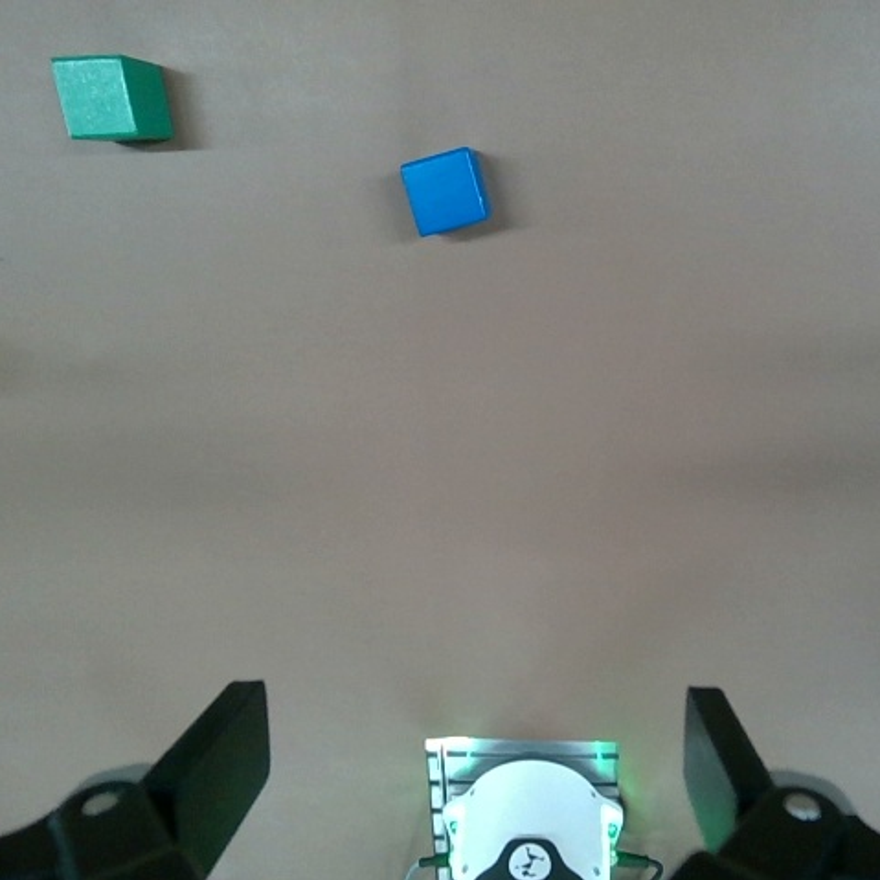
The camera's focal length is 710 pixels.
The forward offset of the blue block at pixel 443,184 from the gripper's fingertips along the gripper's pointing direction is 349mm.
Taken left-right from the claw, the blue block at pixel 443,184 is located 47mm left.
Aiming the end effector at the blue block at pixel 443,184 requires, in the camera image, a move up.
